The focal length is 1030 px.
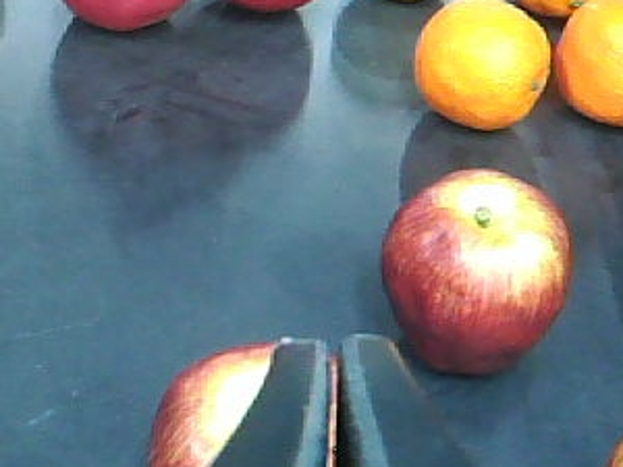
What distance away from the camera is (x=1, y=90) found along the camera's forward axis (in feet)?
1.768

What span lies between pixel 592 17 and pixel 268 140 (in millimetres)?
201

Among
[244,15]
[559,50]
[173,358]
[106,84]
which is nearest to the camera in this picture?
[173,358]

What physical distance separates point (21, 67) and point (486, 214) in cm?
28.7

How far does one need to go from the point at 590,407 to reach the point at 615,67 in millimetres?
220

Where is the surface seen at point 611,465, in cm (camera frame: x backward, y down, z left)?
(-33.8, 7.5, -9.7)

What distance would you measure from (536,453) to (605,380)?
2.19 inches

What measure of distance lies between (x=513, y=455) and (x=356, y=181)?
176mm

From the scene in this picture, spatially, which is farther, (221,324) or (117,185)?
(117,185)

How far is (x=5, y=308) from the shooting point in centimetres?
42.7

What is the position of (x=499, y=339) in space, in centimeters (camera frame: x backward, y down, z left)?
(-39.7, 4.1, -7.2)

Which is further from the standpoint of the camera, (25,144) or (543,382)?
(25,144)

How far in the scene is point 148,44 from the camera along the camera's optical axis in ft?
1.928

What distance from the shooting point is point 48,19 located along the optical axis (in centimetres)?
62.8

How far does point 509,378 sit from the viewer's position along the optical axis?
1.438 ft

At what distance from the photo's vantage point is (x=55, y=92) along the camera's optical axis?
1.778 ft

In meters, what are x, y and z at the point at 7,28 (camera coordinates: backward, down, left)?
(-0.614, -0.124, 0.182)

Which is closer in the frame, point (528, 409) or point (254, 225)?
point (528, 409)

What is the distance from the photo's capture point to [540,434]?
0.417 metres

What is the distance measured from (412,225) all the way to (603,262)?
0.486 ft

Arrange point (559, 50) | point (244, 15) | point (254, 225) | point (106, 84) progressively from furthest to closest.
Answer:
point (244, 15) > point (559, 50) > point (106, 84) > point (254, 225)

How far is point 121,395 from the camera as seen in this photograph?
402 millimetres

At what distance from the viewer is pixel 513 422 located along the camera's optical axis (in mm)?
421
